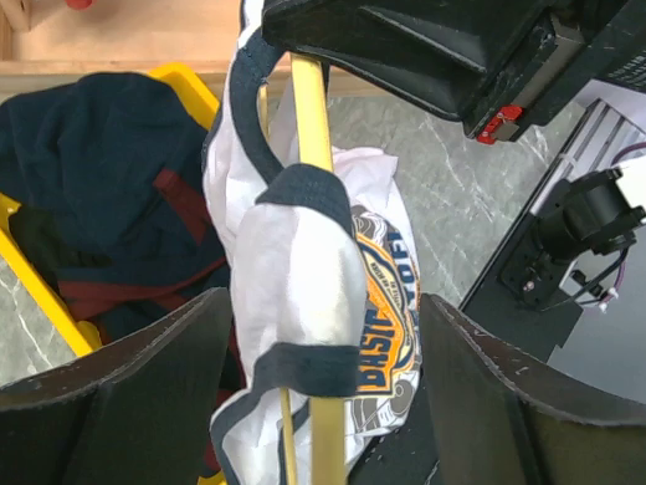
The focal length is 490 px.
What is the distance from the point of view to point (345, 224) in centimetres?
16.0

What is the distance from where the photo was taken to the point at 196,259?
0.458m

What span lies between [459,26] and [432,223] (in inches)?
17.52

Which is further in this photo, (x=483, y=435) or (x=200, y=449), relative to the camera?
(x=200, y=449)

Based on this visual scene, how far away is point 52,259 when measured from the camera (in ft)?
1.455

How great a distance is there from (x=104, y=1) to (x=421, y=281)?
51.3 cm

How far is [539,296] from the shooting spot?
576 mm

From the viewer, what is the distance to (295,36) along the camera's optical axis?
173mm

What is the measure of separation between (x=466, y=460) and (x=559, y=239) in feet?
1.783

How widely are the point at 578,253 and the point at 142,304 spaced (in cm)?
48.9

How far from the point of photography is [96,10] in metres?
0.595

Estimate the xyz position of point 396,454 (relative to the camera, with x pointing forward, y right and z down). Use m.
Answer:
(0.484, 0.075, 0.213)

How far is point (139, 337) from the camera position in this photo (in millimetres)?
105

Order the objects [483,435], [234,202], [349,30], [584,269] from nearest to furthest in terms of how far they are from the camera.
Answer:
[483,435] → [349,30] → [234,202] → [584,269]

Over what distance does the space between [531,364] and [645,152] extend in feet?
2.586

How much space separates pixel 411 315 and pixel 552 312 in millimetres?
228

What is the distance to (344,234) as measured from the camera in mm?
158

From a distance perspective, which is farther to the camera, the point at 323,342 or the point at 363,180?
the point at 363,180

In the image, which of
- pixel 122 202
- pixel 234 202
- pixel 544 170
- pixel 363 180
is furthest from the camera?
pixel 544 170

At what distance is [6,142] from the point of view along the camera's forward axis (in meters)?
0.438

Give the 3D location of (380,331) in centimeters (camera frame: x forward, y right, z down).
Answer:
(41.9, 5.0, 7.7)

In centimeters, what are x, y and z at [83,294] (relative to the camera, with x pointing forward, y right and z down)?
(42.5, -20.6, 4.4)
